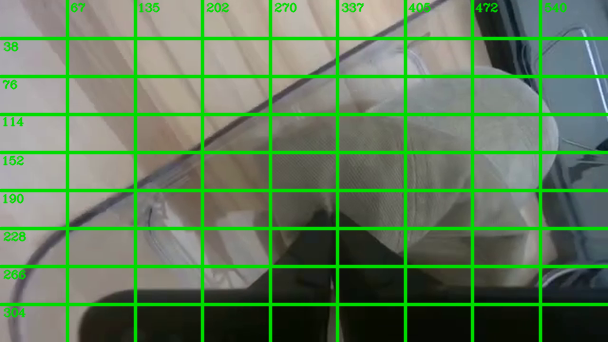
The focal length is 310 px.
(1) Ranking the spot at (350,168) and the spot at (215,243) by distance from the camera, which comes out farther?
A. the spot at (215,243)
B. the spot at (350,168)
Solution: A
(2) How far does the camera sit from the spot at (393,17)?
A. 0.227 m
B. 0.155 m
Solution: A
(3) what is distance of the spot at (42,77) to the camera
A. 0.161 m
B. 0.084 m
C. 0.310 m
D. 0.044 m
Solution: A
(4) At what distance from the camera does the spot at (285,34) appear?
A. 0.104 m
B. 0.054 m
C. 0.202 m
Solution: C
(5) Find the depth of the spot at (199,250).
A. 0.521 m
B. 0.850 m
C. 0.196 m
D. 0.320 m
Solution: C
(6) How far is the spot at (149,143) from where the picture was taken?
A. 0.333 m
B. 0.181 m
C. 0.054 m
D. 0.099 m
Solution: B
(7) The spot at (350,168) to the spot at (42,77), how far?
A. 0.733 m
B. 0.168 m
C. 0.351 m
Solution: B
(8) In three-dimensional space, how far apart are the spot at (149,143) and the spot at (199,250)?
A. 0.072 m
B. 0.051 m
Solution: A
